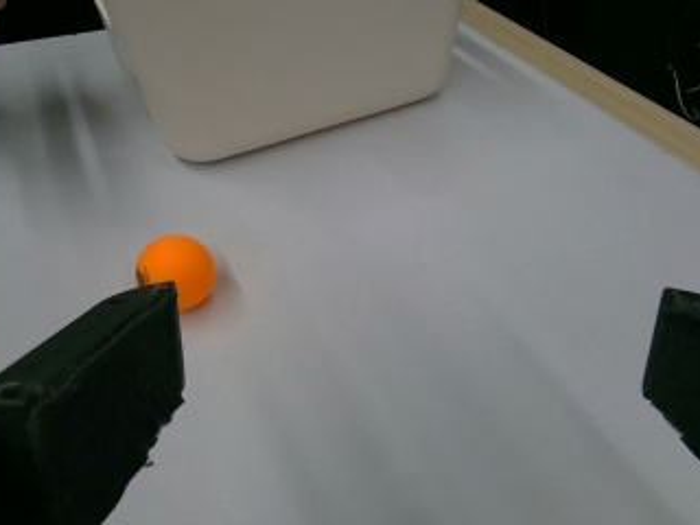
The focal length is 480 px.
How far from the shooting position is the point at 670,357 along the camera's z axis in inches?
2.81

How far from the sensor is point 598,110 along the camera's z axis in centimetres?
40.1

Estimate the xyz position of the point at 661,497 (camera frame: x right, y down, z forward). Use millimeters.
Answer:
(134, 101, 199)

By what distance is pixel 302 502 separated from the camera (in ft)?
0.655

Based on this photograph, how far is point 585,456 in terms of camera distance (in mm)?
211

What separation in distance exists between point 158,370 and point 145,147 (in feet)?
1.058

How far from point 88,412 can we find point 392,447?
172mm

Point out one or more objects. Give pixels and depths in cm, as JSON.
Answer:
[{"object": "ball", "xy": [176, 270], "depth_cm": 24.1}, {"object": "pale wooden strip", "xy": [657, 119], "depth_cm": 42.6}]

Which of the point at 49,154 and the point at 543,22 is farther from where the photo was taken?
the point at 543,22

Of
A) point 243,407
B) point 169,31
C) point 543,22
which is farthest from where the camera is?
point 543,22

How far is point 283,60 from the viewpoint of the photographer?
30.8cm

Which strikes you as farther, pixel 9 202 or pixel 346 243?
pixel 9 202

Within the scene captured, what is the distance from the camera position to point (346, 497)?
0.659 ft

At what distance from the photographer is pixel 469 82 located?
1.408 feet

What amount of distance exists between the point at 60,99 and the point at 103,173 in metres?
0.117

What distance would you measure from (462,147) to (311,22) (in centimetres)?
14.3

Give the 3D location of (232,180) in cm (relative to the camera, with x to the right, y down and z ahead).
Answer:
(-8.2, -5.8, 33.6)

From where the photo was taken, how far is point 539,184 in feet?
1.103
